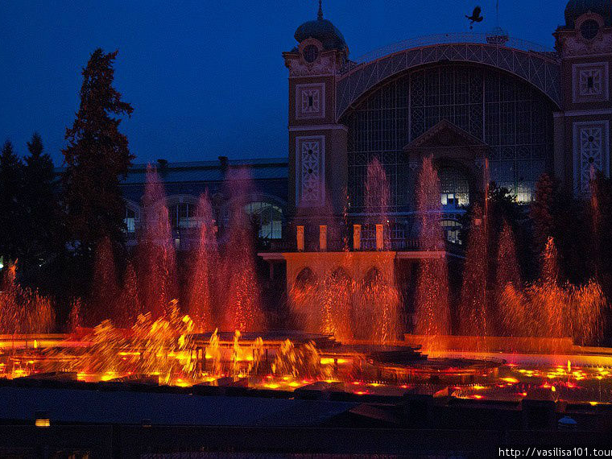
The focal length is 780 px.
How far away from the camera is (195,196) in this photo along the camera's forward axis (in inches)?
2219

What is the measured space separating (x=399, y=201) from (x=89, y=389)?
35.0m

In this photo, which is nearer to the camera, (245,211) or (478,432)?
(478,432)

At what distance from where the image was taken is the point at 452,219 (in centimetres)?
4738

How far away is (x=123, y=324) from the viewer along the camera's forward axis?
110 ft

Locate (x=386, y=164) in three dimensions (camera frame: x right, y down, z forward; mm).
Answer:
(5020, -4063, 48666)

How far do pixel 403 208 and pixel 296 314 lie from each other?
15045 millimetres

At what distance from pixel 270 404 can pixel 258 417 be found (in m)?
0.33

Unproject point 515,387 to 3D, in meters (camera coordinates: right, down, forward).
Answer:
(4.71, 3.56, 17.49)

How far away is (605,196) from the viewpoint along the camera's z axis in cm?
3471

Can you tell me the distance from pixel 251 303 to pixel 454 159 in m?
16.6

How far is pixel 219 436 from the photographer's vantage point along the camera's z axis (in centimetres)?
571

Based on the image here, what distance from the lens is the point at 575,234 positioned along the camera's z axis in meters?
34.0

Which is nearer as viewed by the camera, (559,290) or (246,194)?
(559,290)

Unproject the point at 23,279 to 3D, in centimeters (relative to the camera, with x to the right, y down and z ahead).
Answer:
(-1551, 272, 4239)

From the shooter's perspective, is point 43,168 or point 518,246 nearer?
point 518,246

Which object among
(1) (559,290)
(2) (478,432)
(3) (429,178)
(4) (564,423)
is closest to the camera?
(2) (478,432)

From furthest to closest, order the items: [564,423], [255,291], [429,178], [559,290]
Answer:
[429,178] → [255,291] → [559,290] → [564,423]

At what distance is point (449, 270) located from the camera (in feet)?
124

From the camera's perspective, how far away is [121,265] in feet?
116

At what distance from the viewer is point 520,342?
23904mm

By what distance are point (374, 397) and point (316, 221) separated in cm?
3463

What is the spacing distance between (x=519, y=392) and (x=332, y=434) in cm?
1190
